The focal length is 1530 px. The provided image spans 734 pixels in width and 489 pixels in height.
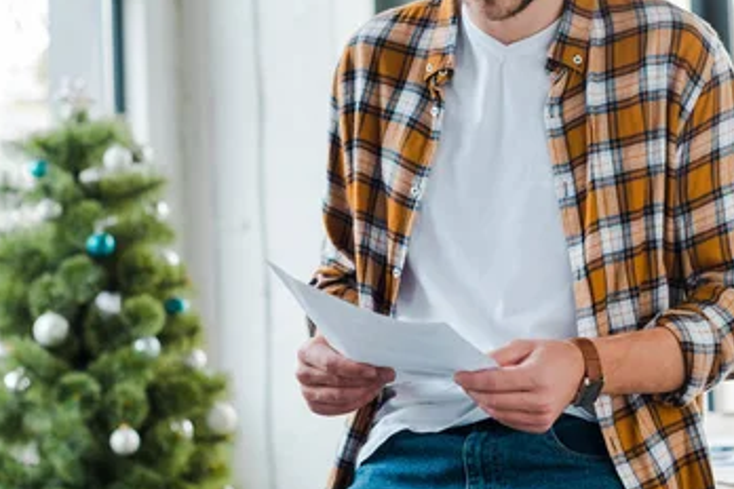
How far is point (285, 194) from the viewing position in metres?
4.14

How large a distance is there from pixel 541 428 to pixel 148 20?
314cm

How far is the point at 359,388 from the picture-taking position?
1290mm

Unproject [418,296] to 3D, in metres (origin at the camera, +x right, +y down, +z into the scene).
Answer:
(0.05, 0.05, 1.36)

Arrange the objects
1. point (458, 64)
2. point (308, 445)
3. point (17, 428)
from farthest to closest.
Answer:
point (308, 445)
point (17, 428)
point (458, 64)

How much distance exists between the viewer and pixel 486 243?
1323mm

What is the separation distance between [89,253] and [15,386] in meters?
0.28

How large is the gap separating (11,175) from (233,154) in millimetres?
1170

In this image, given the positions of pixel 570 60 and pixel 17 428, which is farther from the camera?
pixel 17 428

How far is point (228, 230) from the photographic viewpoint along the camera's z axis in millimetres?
4205

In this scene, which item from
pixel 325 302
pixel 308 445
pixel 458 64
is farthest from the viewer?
pixel 308 445

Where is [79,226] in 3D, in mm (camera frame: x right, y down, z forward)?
(-538, -34, 2887)

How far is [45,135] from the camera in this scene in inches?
117

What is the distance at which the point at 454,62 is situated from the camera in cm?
140

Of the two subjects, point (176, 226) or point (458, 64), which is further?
point (176, 226)

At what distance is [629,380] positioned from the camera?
47.0 inches

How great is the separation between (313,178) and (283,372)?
0.53m

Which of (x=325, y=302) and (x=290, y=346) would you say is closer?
(x=325, y=302)

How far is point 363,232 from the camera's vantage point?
139 cm

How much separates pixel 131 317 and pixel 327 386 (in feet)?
5.36

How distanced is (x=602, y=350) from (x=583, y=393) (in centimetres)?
4

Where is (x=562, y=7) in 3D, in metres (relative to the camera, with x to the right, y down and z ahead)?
(0.18, -0.22, 1.38)

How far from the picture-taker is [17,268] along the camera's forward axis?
114 inches
